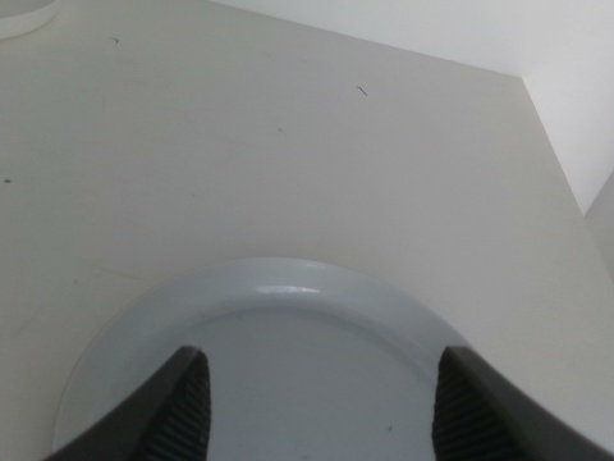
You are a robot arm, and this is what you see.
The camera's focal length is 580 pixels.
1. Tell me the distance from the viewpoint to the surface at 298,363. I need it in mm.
268 millimeters
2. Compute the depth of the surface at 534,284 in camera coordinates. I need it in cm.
36.2 centimeters
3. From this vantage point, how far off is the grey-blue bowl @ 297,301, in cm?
29.3 centimeters
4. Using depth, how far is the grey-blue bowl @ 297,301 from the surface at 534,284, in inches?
6.3 inches
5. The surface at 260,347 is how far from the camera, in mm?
269 millimeters
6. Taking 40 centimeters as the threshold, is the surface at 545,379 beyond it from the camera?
no
